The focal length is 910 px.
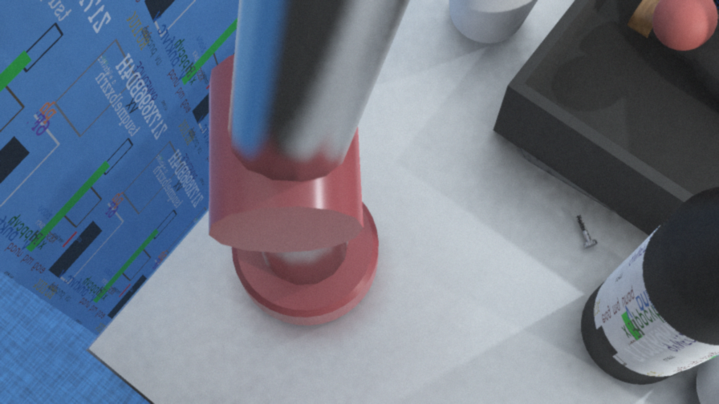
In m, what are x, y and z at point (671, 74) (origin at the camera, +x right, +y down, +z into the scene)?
(0.236, -0.096, 0.691)

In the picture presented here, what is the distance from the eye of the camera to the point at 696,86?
68.7 cm

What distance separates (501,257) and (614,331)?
11.3cm

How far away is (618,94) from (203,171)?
0.717 metres

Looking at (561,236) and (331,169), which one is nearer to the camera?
(331,169)

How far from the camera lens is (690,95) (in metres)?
0.685

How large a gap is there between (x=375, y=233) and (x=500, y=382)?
0.434 feet

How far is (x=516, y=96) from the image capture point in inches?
24.18

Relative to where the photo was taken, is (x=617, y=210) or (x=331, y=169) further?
(x=617, y=210)

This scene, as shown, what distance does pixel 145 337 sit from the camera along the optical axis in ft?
2.074

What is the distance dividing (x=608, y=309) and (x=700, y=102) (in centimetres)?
21.4

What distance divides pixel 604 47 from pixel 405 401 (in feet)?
1.013

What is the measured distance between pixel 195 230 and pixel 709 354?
35.3cm

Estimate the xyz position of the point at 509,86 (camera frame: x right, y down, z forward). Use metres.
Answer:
(0.100, -0.077, 0.610)

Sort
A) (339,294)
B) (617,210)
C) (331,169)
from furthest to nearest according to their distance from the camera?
(617,210), (339,294), (331,169)

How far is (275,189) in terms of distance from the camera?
1.374 ft

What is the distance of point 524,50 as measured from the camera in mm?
702

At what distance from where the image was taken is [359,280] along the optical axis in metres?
0.608

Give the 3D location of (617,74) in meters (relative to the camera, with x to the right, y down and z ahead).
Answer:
(0.195, -0.096, 0.691)

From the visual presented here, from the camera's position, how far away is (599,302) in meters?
0.585

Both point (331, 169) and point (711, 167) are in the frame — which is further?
point (711, 167)

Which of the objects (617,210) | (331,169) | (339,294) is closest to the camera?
(331,169)

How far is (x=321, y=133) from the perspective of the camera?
37.1cm
